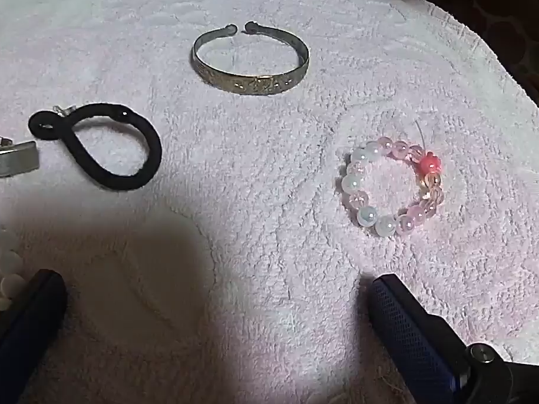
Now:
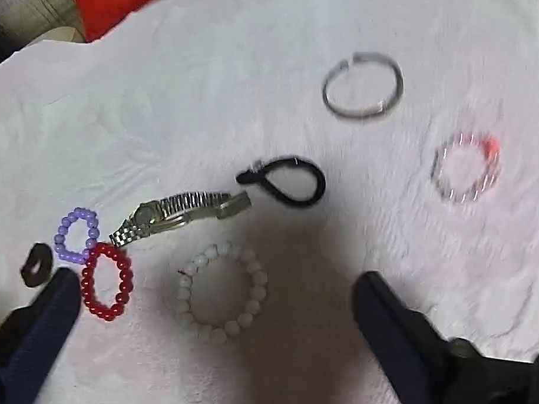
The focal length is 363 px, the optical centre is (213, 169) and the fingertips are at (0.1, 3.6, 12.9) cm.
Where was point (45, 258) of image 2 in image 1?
out of view
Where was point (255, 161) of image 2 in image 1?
[66, 107]
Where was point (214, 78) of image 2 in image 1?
[60, 16]
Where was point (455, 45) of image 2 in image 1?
[381, 51]
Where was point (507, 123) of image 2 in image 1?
[445, 146]
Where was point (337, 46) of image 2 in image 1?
[228, 13]
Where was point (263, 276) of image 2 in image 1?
[18, 284]
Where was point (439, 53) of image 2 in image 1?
[360, 52]
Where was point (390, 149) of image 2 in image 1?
[276, 136]
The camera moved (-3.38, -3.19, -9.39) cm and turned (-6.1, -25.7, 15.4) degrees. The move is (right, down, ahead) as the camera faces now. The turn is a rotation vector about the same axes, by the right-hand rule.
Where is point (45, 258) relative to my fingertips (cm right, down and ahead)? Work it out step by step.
Same point in image 1: out of view, so can't triangulate
Depth by eye ≈ 33.1 cm
Right of the camera ≈ -17.0 cm
Down from the camera ≈ 9.0 cm
From the fingertips = (right, down, depth) - fingertips = (-17.0, 9.0, 33.1) - (0.1, 3.6, 12.9) = (-17.1, 5.4, 20.2) cm
Between the fingers? no
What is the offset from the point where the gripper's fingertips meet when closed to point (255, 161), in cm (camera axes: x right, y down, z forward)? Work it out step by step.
Same point in image 1: (66, 107)
Lens distortion: noticeable, but triangulation still works here
With the camera's turn undone = (66, 107) rotated by (6.1, 25.7, -15.4) degrees = (218, 91)
Disparity in y = 91 - 161 = -70 px
Pixels from centre = 91 - 169 = -78 px
Depth = (focal length * move down - pixels from centre * move ahead) / disparity = (363 * (-3.19) - (-78) * (-9.39)) / (-70) = (-1157.97 - 732.42) / (-70) = -1890.39 / (-70) = 27.0 cm
Right of the camera = (x - centre x) * depth / focal length = (255 - 213) * 27.0 / 363 = 3.1 cm
Down from the camera = (y - centre y) * depth / focal length = (161 - 169) * 27.0 / 363 = -0.6 cm
From the fingertips = (right, down, depth) - fingertips = (3.1, -0.6, 27.0) - (0.1, 3.6, 12.9) = (3.0, -4.2, 14.1) cm
Between the fingers? no
